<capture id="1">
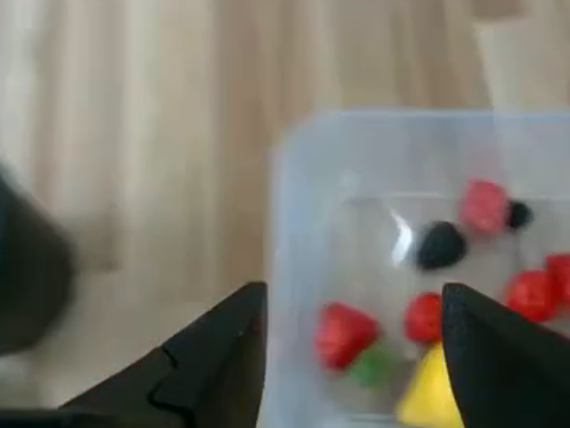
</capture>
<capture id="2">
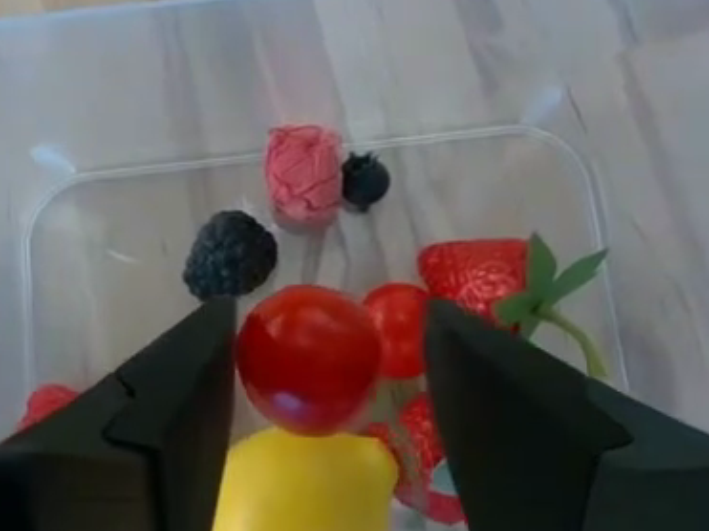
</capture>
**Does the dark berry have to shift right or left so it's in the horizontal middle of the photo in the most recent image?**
Right.

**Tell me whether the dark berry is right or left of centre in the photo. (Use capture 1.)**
Right.

